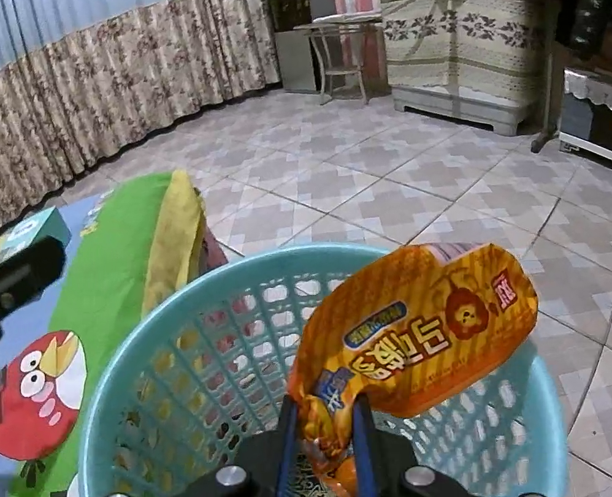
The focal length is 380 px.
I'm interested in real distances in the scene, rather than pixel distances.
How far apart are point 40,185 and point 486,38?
261.8cm

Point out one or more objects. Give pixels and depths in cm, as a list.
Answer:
- light blue plastic basket (102, 394): 18.1 cm
- orange snack wrapper (420, 333): 13.8 cm

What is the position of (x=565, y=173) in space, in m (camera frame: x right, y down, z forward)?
(1.070, -0.360, 1.291)

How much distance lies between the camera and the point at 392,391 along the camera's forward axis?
120mm

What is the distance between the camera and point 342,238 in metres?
1.120

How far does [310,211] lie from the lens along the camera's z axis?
1.276m

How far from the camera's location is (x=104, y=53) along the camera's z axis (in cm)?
196.9

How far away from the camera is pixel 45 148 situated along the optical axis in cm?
191.5

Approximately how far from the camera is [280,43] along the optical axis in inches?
101.63

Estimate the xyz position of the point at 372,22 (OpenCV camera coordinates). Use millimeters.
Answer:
(378, -1399, 1984)

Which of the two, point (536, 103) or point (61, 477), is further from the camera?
point (536, 103)

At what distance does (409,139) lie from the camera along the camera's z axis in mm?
1673

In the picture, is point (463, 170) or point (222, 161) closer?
point (463, 170)

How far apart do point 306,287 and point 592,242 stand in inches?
43.99

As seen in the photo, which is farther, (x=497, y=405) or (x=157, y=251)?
(x=157, y=251)

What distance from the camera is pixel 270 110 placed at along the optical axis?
2416 millimetres

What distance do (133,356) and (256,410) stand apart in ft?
0.439

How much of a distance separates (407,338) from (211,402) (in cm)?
18.6
